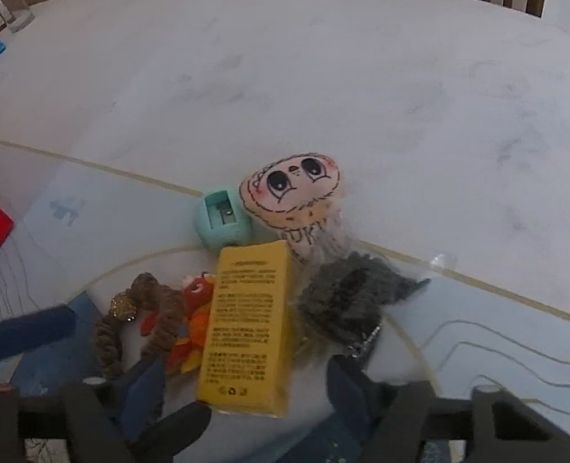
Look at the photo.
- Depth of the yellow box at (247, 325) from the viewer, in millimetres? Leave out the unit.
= 165
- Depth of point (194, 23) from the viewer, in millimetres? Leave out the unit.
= 379
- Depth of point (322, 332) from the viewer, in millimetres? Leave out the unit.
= 167
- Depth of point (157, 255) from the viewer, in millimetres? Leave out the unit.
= 231
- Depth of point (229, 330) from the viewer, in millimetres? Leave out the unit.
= 165
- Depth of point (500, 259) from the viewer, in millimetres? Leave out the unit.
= 195
